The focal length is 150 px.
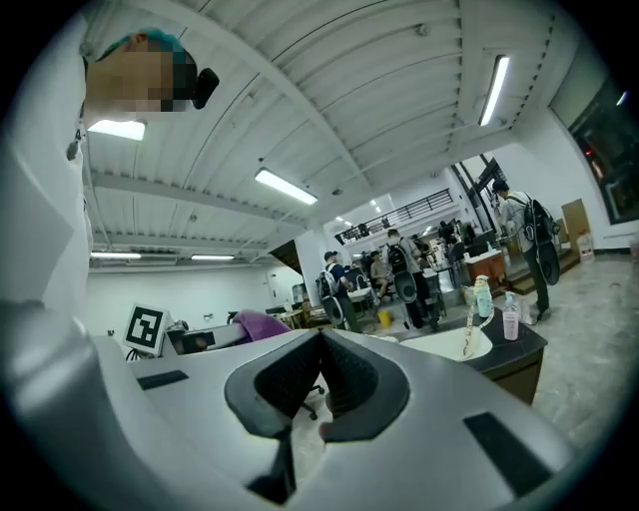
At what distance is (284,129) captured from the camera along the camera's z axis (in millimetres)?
1377

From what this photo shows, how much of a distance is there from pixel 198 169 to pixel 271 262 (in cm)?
360.3

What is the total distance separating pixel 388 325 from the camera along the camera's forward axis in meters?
2.614

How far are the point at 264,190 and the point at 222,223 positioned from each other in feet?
4.208

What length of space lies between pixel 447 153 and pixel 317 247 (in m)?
3.673

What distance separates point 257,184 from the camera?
6.956 ft

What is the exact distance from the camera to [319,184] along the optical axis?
2582 mm

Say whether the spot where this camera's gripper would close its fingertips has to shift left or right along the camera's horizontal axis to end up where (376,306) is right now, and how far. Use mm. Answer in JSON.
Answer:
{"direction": "right", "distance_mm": 1231}

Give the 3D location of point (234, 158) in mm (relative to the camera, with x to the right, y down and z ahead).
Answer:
(-1059, -1178, 1521)

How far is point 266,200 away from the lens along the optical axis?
8.535 ft

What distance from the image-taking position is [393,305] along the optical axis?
2953 millimetres

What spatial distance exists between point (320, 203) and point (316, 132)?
1759 mm

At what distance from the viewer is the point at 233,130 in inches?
46.32

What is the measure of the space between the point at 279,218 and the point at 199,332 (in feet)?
10.451

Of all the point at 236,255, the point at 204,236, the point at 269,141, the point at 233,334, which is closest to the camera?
the point at 233,334

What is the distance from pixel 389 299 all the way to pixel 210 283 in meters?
4.946

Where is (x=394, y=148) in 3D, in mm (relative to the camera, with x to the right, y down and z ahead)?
(1205, -1725, 2016)

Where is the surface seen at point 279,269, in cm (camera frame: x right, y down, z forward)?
(-136.2, 51.7, 483.5)

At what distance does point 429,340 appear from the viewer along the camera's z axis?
0.617 meters

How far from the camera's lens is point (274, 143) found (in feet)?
4.988

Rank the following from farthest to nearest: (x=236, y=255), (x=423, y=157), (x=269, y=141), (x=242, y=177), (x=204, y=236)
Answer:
1. (x=236, y=255)
2. (x=204, y=236)
3. (x=423, y=157)
4. (x=242, y=177)
5. (x=269, y=141)

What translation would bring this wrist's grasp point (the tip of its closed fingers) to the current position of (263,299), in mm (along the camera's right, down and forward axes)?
(-1864, 1435, 4524)

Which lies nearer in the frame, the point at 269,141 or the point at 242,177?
the point at 269,141

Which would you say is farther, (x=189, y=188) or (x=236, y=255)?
(x=236, y=255)

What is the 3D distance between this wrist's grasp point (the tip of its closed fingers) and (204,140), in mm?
2039

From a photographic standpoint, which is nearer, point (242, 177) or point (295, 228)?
point (242, 177)

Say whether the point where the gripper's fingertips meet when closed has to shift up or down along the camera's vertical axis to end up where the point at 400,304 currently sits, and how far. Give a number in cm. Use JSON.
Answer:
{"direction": "down", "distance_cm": 100.3}
